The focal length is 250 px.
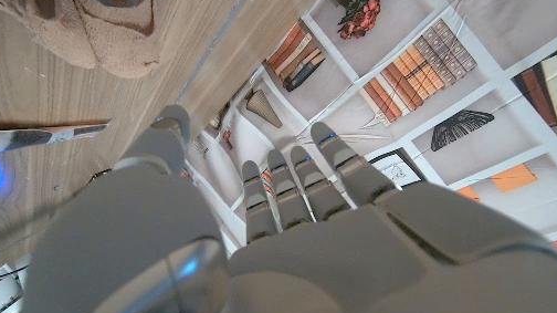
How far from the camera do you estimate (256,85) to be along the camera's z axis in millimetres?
710

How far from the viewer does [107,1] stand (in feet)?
0.638

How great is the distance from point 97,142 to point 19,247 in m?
0.486

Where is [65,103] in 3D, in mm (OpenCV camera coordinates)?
(-263, -60, 286)

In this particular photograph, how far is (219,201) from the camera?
102.2cm

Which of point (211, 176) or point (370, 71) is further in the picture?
point (211, 176)

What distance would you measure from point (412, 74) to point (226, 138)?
575 millimetres

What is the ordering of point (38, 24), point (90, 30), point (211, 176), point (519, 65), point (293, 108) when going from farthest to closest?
1. point (211, 176)
2. point (293, 108)
3. point (519, 65)
4. point (90, 30)
5. point (38, 24)

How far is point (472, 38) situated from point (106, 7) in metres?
0.566

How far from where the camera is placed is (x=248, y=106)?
2.465 ft

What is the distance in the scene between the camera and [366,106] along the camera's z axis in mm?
598

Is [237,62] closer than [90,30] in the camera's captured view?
No

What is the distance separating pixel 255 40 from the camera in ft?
1.734

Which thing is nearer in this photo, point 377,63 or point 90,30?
point 90,30

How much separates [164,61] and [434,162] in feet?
1.899

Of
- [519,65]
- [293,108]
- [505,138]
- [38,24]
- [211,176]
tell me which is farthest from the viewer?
[211,176]

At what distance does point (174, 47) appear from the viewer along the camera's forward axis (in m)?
0.345

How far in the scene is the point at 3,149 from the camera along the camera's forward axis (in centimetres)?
25.3

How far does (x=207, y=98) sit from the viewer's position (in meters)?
0.636

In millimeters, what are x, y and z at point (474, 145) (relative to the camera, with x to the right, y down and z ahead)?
(395, -20, 531)

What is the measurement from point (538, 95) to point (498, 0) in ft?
0.540

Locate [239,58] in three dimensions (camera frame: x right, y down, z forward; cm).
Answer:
(-9.0, -20.2, 55.0)

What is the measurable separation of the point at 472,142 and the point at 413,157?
10.6 cm
